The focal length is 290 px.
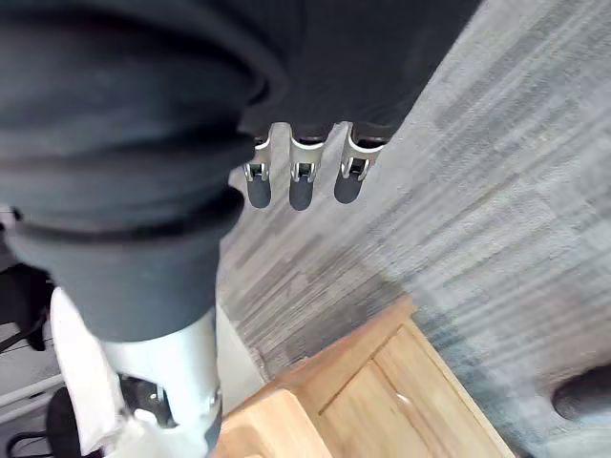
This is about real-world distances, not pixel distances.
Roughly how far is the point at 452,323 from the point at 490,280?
11.9 cm

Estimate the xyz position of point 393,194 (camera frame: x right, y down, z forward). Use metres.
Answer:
(0.212, -0.101, 0.633)

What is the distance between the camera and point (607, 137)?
1.374 ft

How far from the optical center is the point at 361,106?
69mm

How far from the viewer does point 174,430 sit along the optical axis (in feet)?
0.255

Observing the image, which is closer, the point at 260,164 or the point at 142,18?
the point at 142,18

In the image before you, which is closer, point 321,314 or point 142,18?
point 142,18

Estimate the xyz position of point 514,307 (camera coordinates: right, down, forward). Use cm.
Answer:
(39.6, 12.4, 52.6)

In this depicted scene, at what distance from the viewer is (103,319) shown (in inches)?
2.45

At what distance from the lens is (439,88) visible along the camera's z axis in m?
0.550

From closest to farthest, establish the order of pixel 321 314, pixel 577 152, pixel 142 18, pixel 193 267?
pixel 142 18, pixel 193 267, pixel 577 152, pixel 321 314

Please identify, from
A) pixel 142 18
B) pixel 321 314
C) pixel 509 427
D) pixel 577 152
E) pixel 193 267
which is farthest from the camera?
pixel 321 314

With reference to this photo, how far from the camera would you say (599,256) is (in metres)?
0.444

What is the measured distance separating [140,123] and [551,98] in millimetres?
627

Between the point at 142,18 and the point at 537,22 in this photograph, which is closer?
the point at 142,18

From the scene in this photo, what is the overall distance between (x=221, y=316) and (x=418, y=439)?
32.86 inches

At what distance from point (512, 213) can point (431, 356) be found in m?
0.295

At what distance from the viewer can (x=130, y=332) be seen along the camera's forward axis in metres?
0.065

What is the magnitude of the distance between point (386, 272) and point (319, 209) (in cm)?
23.8

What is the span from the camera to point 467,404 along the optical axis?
20.16 inches

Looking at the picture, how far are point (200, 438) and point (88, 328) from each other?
0.044 metres

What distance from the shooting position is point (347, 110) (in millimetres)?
69

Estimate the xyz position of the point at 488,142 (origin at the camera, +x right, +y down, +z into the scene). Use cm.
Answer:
(34.0, -17.3, 51.3)
